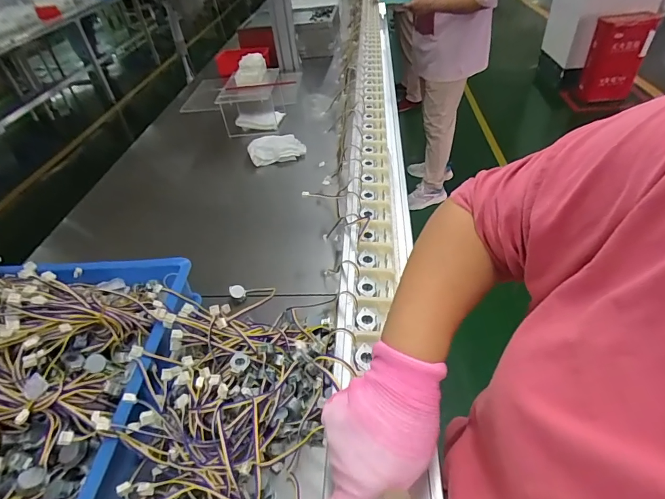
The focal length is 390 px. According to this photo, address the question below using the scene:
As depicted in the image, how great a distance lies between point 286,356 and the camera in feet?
1.726

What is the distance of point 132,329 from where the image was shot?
0.546m

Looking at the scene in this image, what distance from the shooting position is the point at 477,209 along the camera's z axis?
34.0 cm

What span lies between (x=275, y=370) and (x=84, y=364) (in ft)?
0.816

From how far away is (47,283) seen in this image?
0.523m

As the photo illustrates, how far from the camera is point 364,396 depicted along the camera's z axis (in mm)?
288

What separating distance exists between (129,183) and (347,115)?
1.128m

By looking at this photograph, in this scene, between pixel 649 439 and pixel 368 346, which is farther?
pixel 368 346

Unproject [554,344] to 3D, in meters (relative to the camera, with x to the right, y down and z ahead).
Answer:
(0.132, 0.056, 0.232)

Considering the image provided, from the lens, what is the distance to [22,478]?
0.411 metres

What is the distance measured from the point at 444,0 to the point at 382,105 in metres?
0.884

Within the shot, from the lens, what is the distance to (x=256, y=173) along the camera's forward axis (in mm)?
1066

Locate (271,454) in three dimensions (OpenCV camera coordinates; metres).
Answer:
(-0.073, 0.246, 0.468)

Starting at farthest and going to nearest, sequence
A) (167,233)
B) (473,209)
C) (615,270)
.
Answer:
(167,233) > (473,209) > (615,270)

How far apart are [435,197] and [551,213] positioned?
1.946m

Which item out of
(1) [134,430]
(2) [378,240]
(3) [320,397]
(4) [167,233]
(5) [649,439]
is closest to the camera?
(5) [649,439]

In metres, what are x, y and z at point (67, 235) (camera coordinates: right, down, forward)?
(-1.181, -0.062, 1.743)

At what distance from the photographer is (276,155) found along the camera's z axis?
1046 millimetres

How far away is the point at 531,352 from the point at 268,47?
5.338 feet

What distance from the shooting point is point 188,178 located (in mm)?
1693

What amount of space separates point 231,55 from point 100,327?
1246 mm
